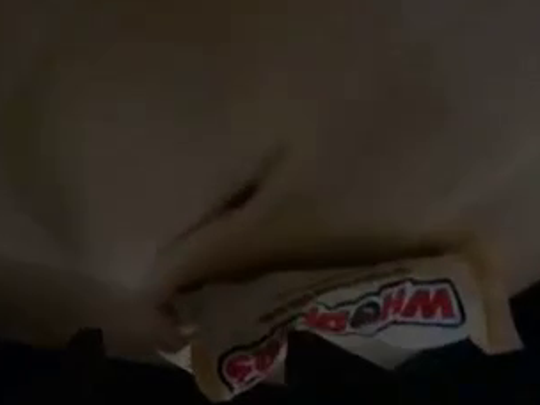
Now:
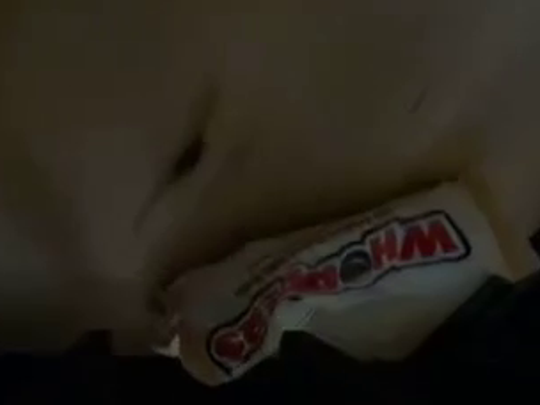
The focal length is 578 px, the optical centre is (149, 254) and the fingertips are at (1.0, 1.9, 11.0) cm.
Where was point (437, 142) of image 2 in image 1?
[455, 218]
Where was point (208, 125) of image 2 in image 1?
[268, 175]
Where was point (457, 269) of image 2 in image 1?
[448, 334]
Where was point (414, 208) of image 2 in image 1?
[427, 273]
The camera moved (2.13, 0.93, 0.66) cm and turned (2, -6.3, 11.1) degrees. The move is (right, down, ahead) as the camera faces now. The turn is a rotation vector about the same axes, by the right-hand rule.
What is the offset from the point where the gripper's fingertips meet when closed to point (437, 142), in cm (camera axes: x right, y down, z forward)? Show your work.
Same point in image 1: (455, 218)
Lens distortion: small
With the camera's turn undone = (455, 218) rotated by (-2, 6.3, -11.1) degrees = (528, 168)
Disparity in x = 528 - 437 = 91 px
Pixels from centre = 528 - 149 = 379 px
Depth = (focal length * move right - pixels from centre * move ahead) / disparity = (578 * 2.13 - 379 * 0.66) / 91 = (1231.14 - 250.14) / 91 = 981 / 91 = 10.8 cm
Right of the camera = (x - centre x) * depth / focal length = (437 - 149) * 10.8 / 578 = 5.4 cm
Down from the camera = (y - centre y) * depth / focal length = (142 - 254) * 10.8 / 578 = -2.1 cm
From the fingertips = (right, down, depth) - fingertips = (5.4, -2.1, 10.8) - (1.0, 1.9, 11.0) = (4.4, -4.0, -0.2) cm
If I closed now, would that point be between the fingertips? no
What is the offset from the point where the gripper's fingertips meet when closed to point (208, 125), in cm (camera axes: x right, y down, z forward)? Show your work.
Same point in image 1: (268, 175)
Lens distortion: small
With the camera's turn undone = (268, 175) rotated by (-2, 6.3, -11.1) degrees = (319, 165)
Disparity in x = 319 - 208 = 111 px
Pixels from centre = 319 - 149 = 170 px
Depth = (focal length * move right - pixels from centre * move ahead) / disparity = (578 * 2.13 - 170 * 0.66) / 111 = (1231.14 - 112.2) / 111 = 1118.94 / 111 = 10.1 cm
Right of the camera = (x - centre x) * depth / focal length = (208 - 149) * 10.1 / 578 = 1.0 cm
Down from the camera = (y - centre y) * depth / focal length = (125 - 254) * 10.1 / 578 = -2.3 cm
From the fingertips = (right, down, depth) - fingertips = (1.0, -2.3, 10.1) - (1.0, 1.9, 11.0) = (0.0, -4.2, -0.9) cm
If I closed now, would that point be between the fingertips? no
